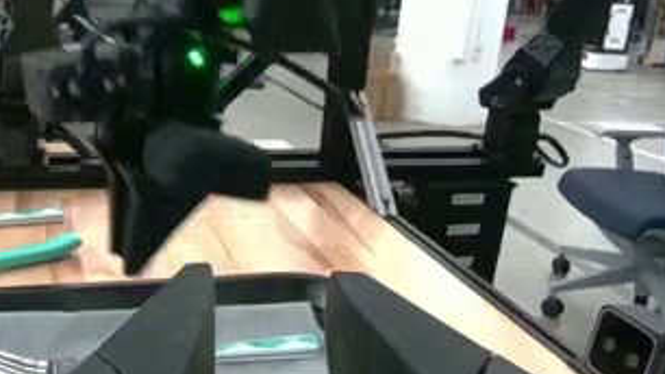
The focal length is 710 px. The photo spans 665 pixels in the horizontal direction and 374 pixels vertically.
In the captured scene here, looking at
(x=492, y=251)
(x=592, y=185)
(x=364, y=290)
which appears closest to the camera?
(x=364, y=290)

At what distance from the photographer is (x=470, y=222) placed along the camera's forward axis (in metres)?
0.91

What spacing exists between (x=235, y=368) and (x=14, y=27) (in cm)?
38.8

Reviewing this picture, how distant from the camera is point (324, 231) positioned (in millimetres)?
685

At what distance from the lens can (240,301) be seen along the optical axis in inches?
20.01

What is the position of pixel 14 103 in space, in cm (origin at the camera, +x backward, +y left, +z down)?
(-67.0, 32.2, -8.5)

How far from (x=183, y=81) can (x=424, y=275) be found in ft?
1.08

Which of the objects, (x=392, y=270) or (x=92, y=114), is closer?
(x=92, y=114)

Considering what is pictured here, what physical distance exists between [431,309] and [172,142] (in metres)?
0.29

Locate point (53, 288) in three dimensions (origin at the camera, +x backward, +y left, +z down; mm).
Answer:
(-468, 194, 71)

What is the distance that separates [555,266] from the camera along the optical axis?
9.271ft

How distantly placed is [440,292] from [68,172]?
389 millimetres

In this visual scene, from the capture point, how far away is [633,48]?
5.37 metres

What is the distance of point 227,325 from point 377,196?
12.81 inches

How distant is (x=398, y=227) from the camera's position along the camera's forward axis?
2.349ft

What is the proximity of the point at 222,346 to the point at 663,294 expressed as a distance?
220.7 cm

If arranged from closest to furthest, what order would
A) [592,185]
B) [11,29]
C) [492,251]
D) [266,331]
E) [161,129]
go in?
[161,129], [266,331], [11,29], [492,251], [592,185]

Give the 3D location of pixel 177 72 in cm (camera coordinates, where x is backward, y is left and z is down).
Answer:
(-36.0, 8.2, -6.0)

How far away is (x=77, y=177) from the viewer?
0.70 metres

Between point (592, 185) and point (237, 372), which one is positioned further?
point (592, 185)

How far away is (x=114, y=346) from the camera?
7.3 cm

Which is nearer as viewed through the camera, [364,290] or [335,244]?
[364,290]

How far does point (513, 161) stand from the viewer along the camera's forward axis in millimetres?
917
